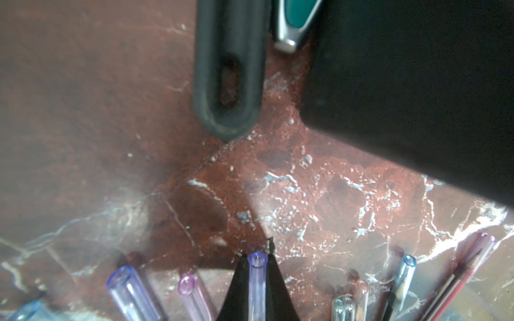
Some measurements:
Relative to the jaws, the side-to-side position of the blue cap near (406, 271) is 0.117 meters to the right.
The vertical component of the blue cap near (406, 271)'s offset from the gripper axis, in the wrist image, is 0.048 meters down.
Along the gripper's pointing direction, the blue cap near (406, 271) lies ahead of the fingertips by 0.026 meters.
